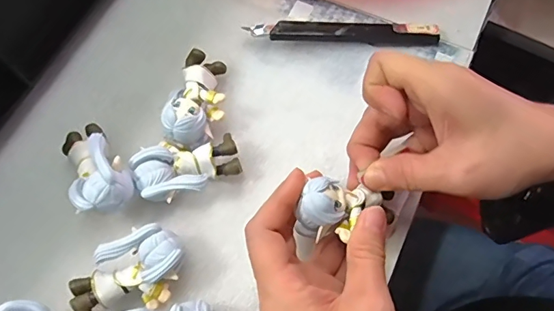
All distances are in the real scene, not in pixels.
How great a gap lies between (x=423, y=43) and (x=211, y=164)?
176 millimetres

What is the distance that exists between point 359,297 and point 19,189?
0.751 feet

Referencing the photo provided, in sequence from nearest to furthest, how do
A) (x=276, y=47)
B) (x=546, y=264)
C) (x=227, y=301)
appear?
(x=227, y=301) → (x=276, y=47) → (x=546, y=264)

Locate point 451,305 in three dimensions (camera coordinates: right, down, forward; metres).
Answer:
(0.180, 0.154, 0.454)

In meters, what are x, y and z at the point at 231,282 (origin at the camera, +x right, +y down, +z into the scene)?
(-0.026, 0.074, 0.269)

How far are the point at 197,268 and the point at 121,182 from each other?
0.066 m

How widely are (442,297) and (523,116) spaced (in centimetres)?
30.9

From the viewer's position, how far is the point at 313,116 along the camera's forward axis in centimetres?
30.6

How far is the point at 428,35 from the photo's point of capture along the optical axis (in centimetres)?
32.3

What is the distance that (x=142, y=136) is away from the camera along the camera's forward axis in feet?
1.037

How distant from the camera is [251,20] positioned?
339mm

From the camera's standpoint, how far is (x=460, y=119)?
215 mm

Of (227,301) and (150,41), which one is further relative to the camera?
(150,41)

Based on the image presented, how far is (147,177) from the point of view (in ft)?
0.889

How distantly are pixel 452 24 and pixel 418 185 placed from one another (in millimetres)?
165

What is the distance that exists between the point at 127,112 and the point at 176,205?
0.081 meters

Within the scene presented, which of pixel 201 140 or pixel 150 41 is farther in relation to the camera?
pixel 150 41

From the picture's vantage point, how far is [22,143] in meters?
0.319

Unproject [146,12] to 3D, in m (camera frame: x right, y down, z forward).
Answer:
(-0.094, -0.104, 0.342)

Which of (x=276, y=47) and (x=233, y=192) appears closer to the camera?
(x=233, y=192)

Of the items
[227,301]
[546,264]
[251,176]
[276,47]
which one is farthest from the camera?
[546,264]

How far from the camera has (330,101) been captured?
30.8 cm

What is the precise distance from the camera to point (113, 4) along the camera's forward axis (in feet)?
1.154
